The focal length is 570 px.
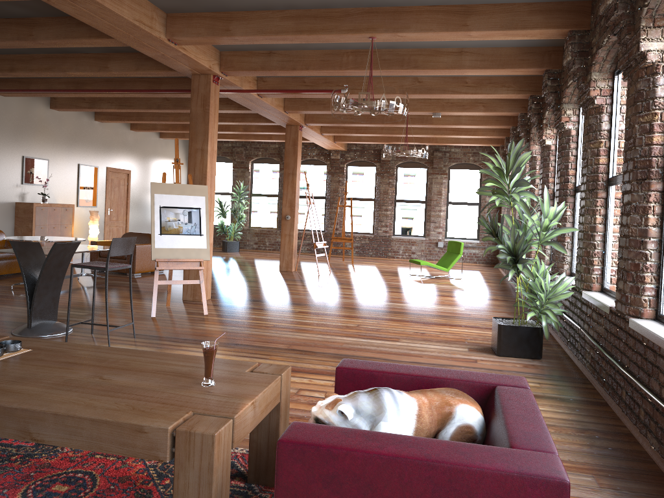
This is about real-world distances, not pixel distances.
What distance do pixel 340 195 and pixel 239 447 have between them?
45.4 feet

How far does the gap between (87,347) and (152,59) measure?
5.87 meters

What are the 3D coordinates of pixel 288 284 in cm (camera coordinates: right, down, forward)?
(-77, 108, 1007)

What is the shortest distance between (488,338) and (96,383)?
15.8 feet

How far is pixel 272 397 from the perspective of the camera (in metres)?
2.52

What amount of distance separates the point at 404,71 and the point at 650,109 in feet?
12.5

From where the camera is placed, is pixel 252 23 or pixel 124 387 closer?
pixel 124 387

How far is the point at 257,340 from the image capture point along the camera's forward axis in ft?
18.7

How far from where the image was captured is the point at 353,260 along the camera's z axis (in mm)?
15548

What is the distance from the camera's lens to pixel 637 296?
12.8ft

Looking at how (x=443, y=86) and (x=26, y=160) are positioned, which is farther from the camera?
(x=26, y=160)

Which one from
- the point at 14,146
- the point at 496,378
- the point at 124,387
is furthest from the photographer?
the point at 14,146

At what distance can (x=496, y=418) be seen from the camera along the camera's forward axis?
7.06ft

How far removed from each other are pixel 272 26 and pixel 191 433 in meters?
4.94

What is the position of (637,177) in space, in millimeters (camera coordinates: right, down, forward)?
(2089, -308, 3925)

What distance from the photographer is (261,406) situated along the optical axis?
93.5 inches

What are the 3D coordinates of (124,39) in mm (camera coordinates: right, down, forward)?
(-2267, -1997, 6285)

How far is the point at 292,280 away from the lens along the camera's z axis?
1066 centimetres

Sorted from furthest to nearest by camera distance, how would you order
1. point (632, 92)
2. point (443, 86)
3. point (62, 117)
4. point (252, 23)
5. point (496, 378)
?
point (62, 117) → point (443, 86) → point (252, 23) → point (632, 92) → point (496, 378)

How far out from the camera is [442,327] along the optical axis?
6.78 meters

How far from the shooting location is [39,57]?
8.31 meters

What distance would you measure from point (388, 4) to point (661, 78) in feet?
9.09

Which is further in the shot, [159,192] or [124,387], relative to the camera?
[159,192]
